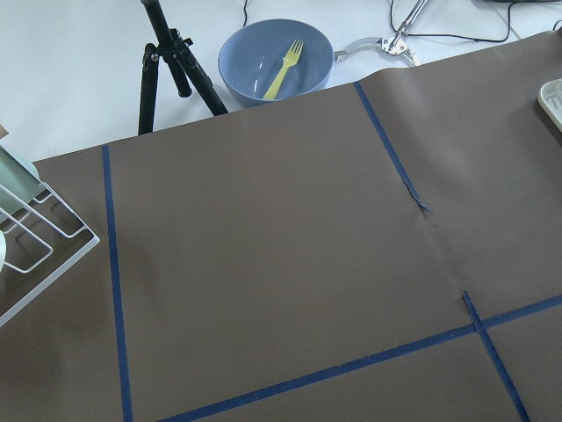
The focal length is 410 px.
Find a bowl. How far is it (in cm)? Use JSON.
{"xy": [250, 56], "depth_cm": 73.5}
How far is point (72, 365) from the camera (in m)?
0.463
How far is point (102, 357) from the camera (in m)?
0.465
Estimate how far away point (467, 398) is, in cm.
42.7
